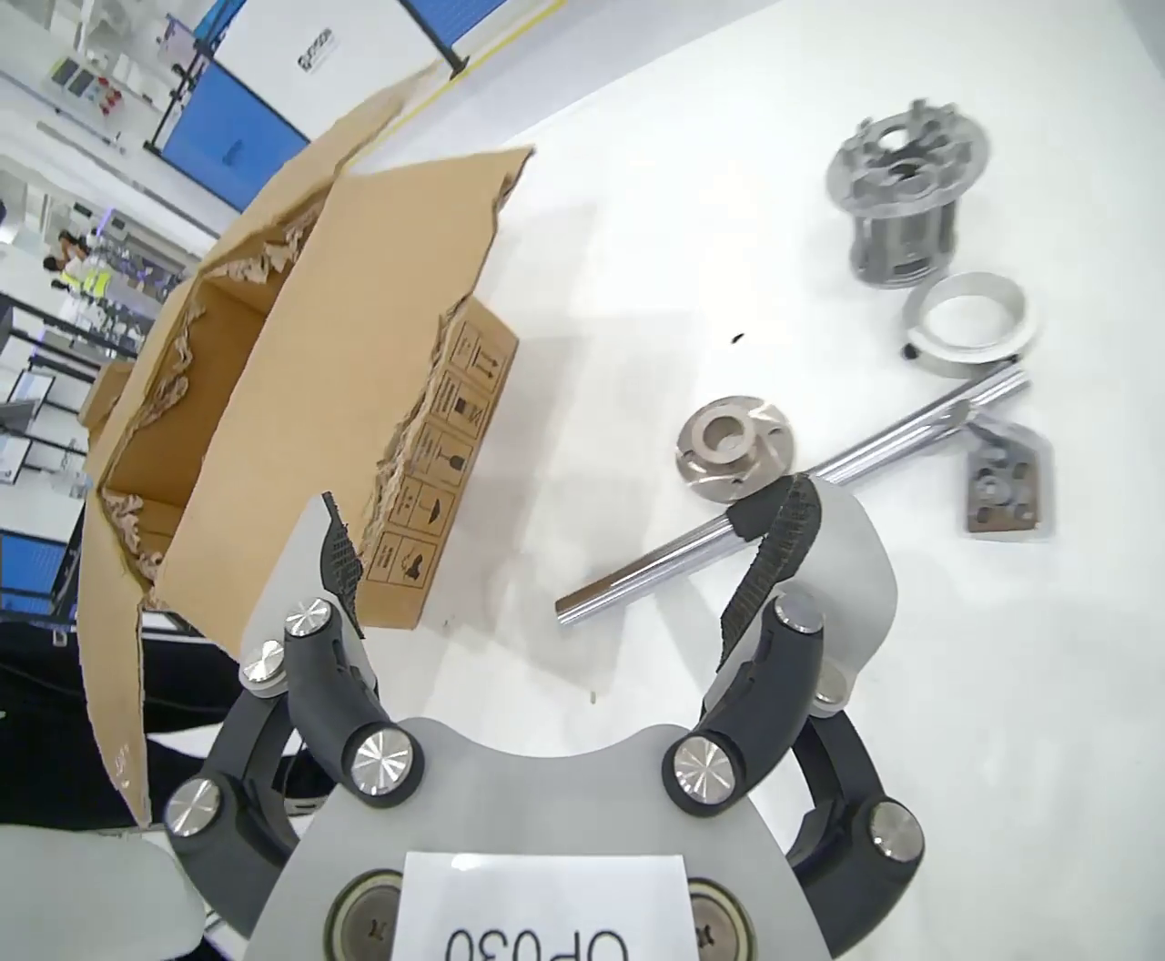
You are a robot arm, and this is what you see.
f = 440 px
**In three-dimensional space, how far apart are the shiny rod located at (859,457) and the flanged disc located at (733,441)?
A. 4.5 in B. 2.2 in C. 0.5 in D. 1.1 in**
B

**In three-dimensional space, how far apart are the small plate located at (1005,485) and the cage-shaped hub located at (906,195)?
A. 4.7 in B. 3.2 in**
A

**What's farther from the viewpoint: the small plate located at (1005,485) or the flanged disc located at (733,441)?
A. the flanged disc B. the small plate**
A

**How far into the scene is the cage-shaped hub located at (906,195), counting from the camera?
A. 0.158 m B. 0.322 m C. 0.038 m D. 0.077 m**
A

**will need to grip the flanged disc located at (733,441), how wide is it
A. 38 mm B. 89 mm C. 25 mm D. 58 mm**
D

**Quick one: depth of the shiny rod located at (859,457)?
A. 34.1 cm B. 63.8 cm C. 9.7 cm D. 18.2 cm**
D

